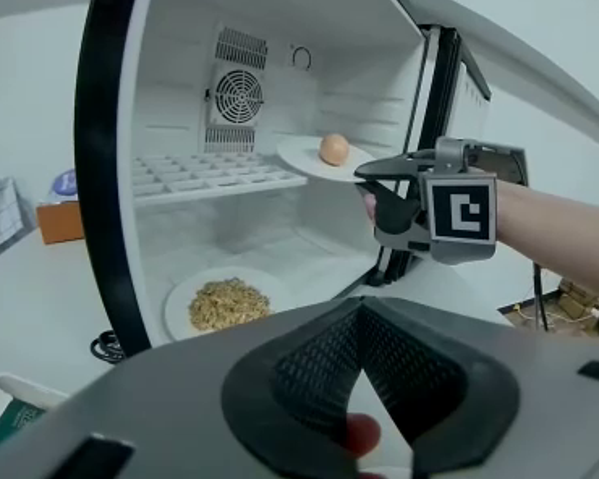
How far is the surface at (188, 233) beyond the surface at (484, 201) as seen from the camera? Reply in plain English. About 25.8 cm further away.
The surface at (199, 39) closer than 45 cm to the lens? Yes.
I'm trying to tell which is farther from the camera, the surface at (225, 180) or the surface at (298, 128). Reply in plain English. I'd go with the surface at (298, 128).
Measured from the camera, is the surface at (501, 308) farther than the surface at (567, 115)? Yes.
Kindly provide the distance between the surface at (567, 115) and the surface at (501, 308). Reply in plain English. Somewhere around 128.8 cm.
